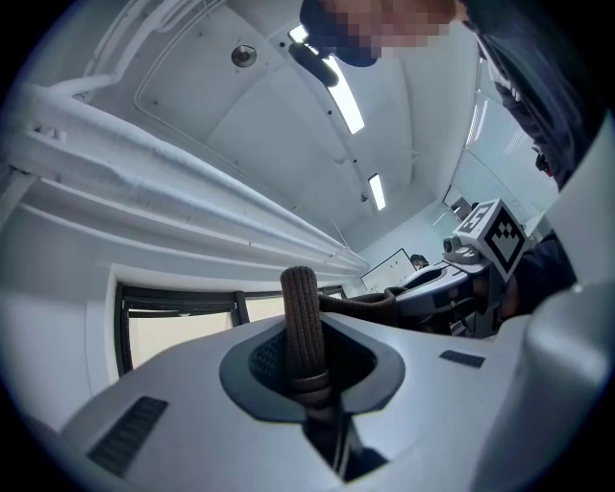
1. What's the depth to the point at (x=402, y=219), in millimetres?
approx. 3427 mm
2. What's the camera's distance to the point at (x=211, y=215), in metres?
approx. 0.690 m
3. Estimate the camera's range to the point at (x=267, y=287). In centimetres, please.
approx. 138.4 cm
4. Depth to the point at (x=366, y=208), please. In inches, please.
approx. 138.7 in
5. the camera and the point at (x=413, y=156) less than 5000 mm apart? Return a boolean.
true
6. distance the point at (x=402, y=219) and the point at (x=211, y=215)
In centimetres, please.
approx. 411.6 cm
